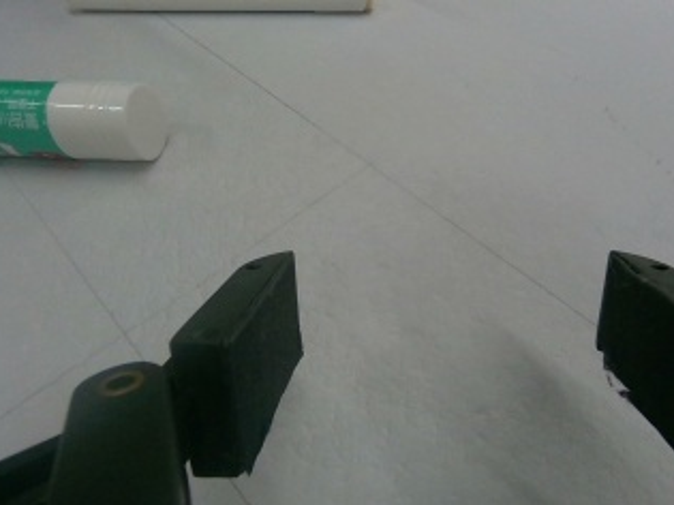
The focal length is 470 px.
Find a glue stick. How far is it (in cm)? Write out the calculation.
Pixel: (56, 120)
Edges: (60, 82), (60, 157)
Size in pixels = 157 - 82 = 75 px
Real size ≈ 2.4 cm
Distance from the camera = focal length * real size / size in pixels = 470 * 2.4 / 75 = 15.0 cm
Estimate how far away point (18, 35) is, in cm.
21.4
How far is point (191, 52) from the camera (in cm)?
20.5
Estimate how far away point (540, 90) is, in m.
0.190
